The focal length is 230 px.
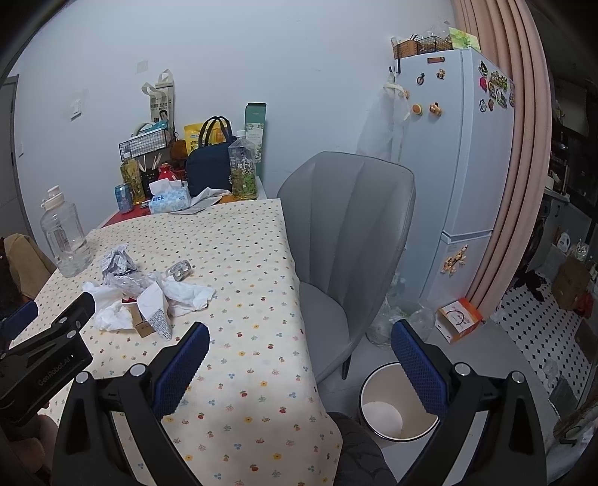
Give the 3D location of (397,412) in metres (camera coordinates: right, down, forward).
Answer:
(0.348, 0.547, 0.616)

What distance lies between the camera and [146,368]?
0.06 m

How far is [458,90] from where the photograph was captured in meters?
0.56

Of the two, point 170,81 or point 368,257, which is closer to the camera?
point 368,257

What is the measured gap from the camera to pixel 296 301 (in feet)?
1.17

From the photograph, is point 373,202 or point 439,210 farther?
point 439,210

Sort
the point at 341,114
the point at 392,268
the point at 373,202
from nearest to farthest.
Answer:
the point at 392,268 → the point at 373,202 → the point at 341,114

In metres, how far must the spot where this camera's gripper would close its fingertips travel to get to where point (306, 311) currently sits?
0.61

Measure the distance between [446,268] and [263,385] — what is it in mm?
1048

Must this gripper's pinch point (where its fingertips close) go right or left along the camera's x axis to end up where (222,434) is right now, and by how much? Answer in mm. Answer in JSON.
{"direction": "left", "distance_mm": 78}

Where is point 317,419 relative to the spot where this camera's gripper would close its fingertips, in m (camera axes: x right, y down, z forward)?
(0.019, 0.137, 0.070)

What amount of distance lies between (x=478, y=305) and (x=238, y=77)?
6.048 feet

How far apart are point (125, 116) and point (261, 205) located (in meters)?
0.94

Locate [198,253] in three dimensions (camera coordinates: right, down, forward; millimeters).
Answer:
(-212, -7, 455)

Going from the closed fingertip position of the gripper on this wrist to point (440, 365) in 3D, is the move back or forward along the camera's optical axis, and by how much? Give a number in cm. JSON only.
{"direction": "back", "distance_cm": 6.2}

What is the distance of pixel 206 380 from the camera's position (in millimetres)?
225

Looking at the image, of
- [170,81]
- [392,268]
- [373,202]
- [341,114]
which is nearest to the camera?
[392,268]

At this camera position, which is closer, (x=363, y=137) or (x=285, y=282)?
(x=285, y=282)

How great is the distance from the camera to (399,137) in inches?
37.44

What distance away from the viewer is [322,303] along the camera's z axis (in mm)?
751

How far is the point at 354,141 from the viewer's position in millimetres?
1101

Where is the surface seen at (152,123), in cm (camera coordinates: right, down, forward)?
(-67.6, -61.4, 77.2)

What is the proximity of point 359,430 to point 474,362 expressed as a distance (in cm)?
105.6

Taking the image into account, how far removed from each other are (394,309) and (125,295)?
1065mm

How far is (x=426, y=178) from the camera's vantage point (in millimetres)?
914

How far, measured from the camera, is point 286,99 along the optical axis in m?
0.92

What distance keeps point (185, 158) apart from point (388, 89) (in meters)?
1.09
